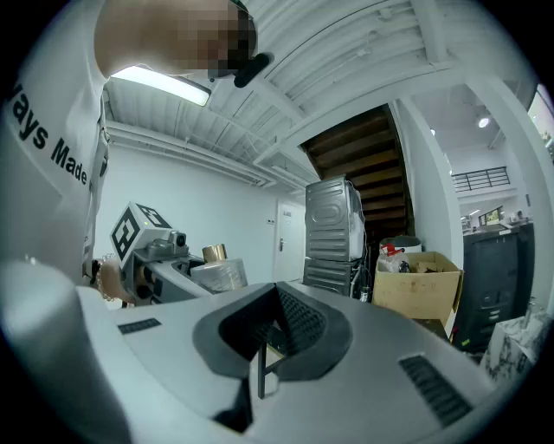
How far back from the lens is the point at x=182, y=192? 176 centimeters, roughly.
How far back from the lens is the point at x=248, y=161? 239 centimeters, roughly.
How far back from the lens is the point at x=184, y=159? 167 centimeters, roughly.
